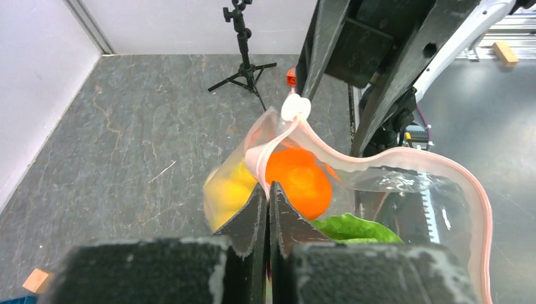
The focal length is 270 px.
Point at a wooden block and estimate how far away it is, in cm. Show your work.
Position in the image: (507, 56)
Edges: (495, 41), (514, 65)
Size in pixels = sqrt((514 - 495)^2 + (65 - 41)^2) = 31 px
Actual size: about 7.7 cm
Distance = focal length * actual size / size in pixels = 270 * 7.7 / 31 = 67.1 cm
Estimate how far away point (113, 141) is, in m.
0.622
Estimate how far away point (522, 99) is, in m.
0.597
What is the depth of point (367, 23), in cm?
18.9
